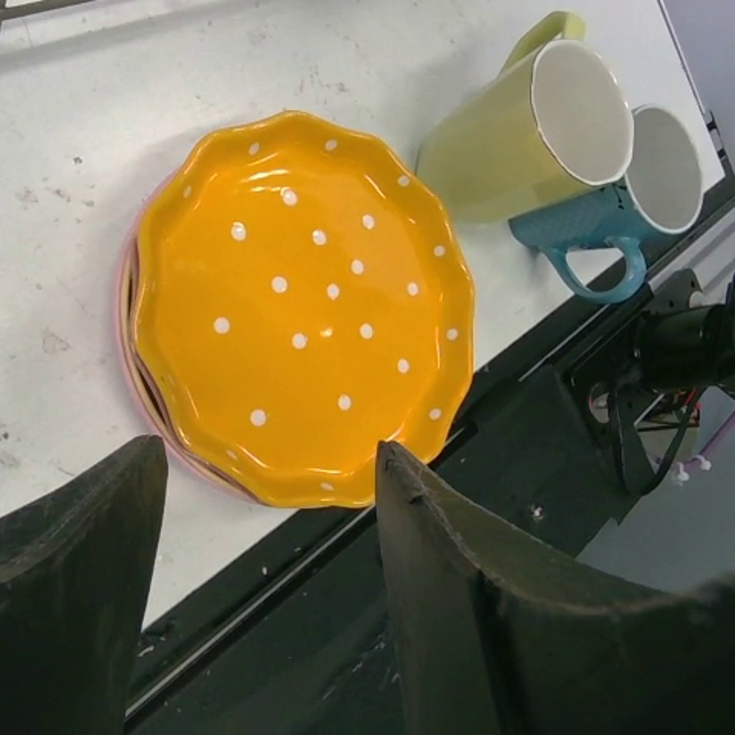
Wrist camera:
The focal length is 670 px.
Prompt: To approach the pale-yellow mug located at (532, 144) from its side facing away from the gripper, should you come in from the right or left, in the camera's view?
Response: right

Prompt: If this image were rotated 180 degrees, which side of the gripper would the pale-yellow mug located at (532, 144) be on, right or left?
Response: left

